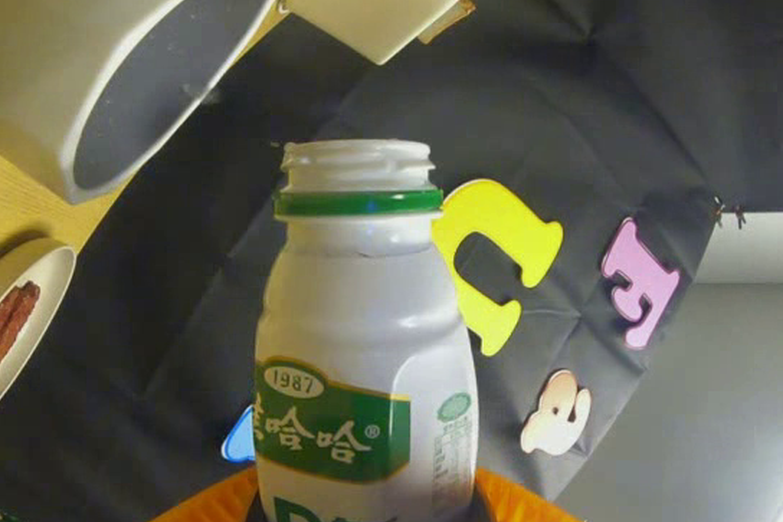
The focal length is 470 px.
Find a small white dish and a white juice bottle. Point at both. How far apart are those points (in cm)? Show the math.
Small white dish: pixel (26, 269), depth ≈ 26.7 cm
White juice bottle: pixel (366, 381), depth ≈ 9.1 cm
Gap in the image plane ≈ 24.6 cm
Depth gap = 26.7 - 9.1 = 17.6 cm
Straight-line distance = sqrt(gap in the image plane^2 + depth gap^2) = sqrt(24.6^2 + 17.6^2) = 30.2 cm
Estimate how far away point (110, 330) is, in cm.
69.5
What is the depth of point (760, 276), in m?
1.941
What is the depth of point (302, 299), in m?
0.095
